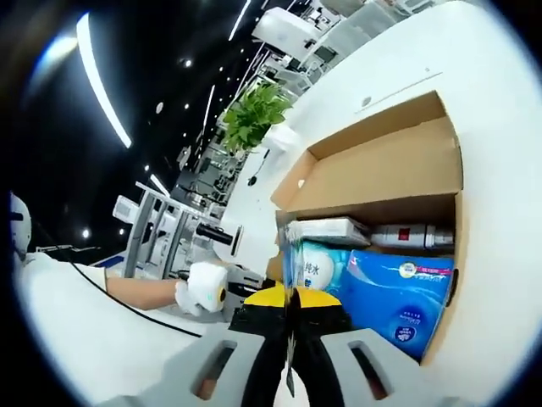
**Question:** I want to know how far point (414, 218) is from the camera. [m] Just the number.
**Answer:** 0.163

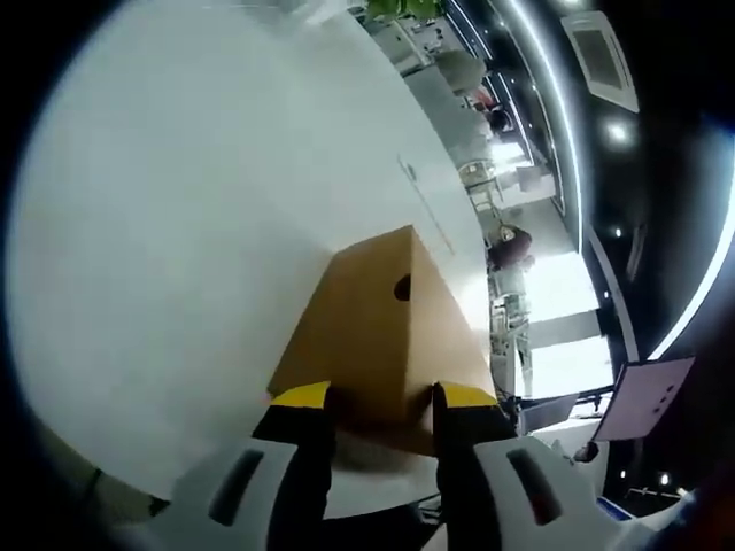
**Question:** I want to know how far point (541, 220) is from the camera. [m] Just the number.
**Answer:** 5.134

